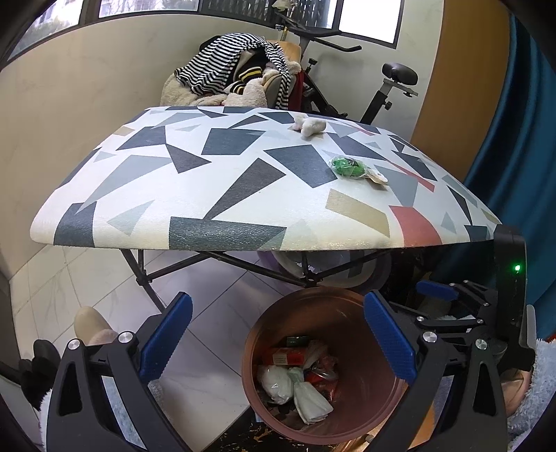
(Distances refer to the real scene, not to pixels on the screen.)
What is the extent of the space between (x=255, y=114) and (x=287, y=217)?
446mm

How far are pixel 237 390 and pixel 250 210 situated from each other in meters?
0.522

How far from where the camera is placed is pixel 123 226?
18.7cm

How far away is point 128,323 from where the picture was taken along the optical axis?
20.76 inches

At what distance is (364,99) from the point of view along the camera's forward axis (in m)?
1.147

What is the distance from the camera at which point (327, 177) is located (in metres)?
0.303

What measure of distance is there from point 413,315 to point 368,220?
12.4cm

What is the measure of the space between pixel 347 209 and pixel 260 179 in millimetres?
118

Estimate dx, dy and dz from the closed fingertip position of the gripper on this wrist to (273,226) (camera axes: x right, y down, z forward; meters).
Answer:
(-0.003, -0.040, 0.085)

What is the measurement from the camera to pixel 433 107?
0.548m

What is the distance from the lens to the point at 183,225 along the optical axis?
200 mm

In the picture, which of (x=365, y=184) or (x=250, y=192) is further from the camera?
(x=365, y=184)

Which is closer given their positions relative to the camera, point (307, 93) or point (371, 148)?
point (371, 148)

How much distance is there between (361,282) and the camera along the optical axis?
1.730 feet

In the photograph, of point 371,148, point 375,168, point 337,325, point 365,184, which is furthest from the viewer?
point 371,148

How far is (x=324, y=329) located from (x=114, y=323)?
0.657 metres

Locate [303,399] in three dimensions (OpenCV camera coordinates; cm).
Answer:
(5.1, 31.1, 30.3)

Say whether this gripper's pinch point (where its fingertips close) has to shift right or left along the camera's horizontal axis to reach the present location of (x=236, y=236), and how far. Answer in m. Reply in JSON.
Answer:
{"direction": "left", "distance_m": 0.038}

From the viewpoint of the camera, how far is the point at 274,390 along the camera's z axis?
1.115ft

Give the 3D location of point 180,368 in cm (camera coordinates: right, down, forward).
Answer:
(-27.5, 39.4, 47.5)

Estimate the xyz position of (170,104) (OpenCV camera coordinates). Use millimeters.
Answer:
(-504, -598, 793)

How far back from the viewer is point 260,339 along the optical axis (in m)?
0.304

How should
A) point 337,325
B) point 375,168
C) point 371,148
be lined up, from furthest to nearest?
point 371,148 → point 337,325 → point 375,168

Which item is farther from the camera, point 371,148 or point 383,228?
point 371,148

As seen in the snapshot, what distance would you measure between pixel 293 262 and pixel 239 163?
12.18 inches

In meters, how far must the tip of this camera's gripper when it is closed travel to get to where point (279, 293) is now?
0.609

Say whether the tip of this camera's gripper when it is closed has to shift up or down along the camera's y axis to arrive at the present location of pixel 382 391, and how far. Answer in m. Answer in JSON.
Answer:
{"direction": "down", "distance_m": 0.237}
